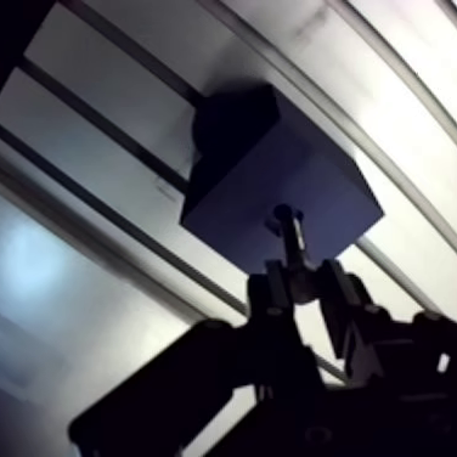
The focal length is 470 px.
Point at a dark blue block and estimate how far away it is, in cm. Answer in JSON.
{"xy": [272, 162], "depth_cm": 21.4}
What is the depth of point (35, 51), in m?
0.26
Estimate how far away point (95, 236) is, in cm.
32.4
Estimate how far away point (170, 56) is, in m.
0.26
